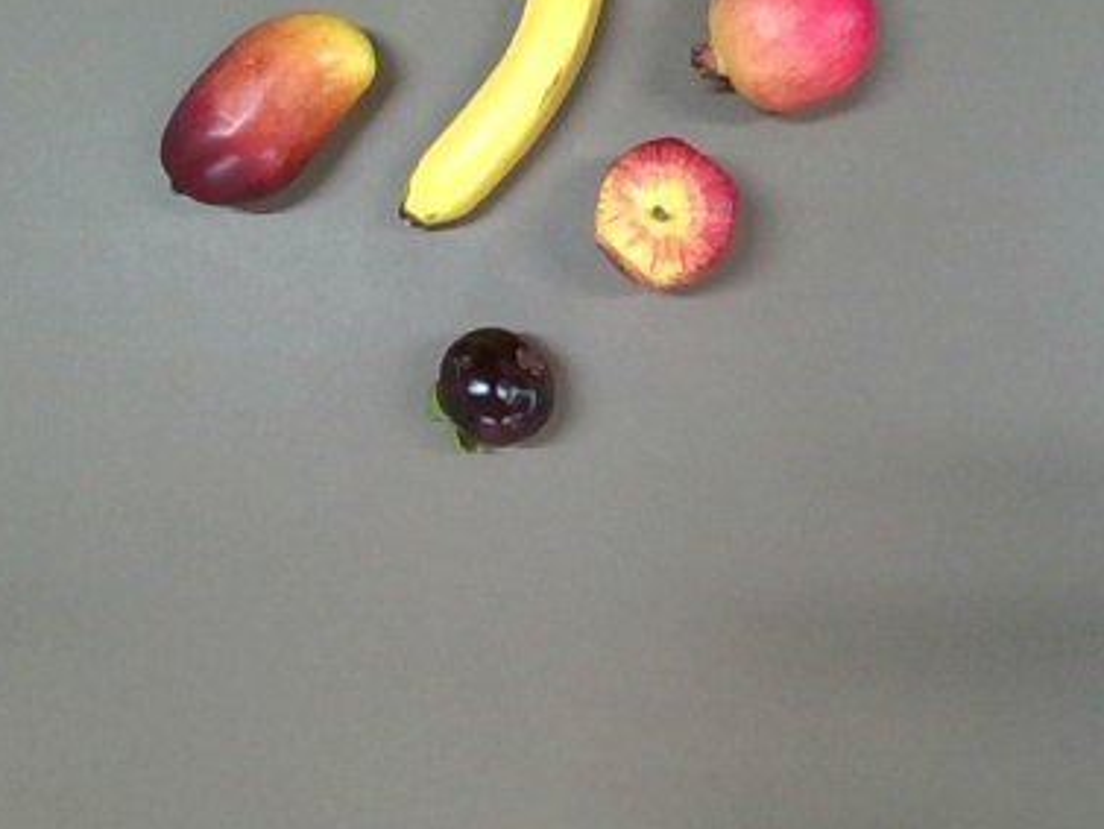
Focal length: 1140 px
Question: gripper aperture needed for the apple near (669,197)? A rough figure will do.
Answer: Approx. 3 inches.

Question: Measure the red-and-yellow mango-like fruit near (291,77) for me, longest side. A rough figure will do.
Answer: Approx. 5 inches.

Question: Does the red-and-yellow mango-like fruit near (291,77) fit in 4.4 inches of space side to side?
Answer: Yes.

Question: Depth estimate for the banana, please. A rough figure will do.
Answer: Approx. 22 inches.

